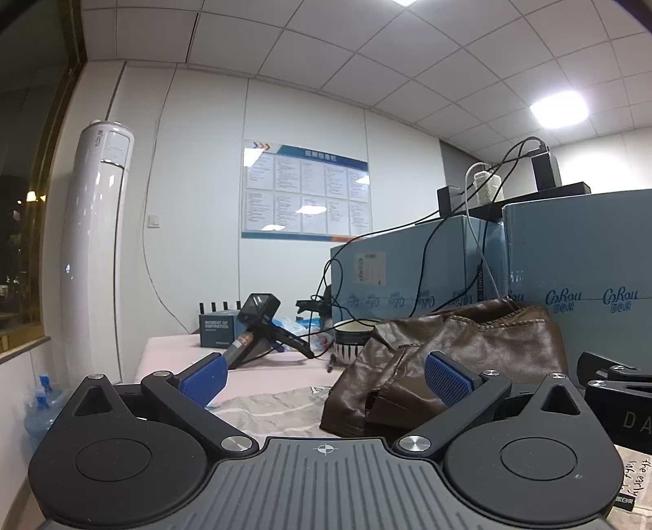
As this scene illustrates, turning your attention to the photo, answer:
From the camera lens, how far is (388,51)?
181.5 cm

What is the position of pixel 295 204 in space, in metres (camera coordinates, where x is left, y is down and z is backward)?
(0.255, -0.585, -2.306)

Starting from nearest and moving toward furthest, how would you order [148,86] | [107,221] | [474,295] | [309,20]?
[474,295]
[107,221]
[309,20]
[148,86]

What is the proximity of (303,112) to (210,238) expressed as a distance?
1.374 metres

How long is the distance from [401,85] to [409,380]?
277.9cm

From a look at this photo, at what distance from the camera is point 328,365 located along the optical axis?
23.93 inches

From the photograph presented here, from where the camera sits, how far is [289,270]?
7.422 ft

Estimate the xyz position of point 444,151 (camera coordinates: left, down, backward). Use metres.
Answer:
(-1.439, -1.583, -3.321)

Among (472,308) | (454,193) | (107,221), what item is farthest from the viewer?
(107,221)

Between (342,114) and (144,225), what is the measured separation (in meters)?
1.996

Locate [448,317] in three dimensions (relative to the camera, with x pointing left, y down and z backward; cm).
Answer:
(-15.2, 4.8, -36.0)

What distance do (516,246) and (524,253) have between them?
1.6cm

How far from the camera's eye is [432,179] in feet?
10.344

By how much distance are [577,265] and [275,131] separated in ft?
7.816

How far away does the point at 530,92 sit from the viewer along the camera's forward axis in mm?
1991

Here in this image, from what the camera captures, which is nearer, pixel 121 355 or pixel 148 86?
pixel 121 355

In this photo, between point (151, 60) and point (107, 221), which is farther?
point (151, 60)

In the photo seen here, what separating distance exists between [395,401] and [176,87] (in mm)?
2522

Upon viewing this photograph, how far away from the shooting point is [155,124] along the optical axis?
1729mm

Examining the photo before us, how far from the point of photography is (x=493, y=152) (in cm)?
344.2

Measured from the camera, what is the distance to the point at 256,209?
7.038ft

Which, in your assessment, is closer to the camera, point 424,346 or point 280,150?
point 424,346

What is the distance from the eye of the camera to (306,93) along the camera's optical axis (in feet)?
7.787
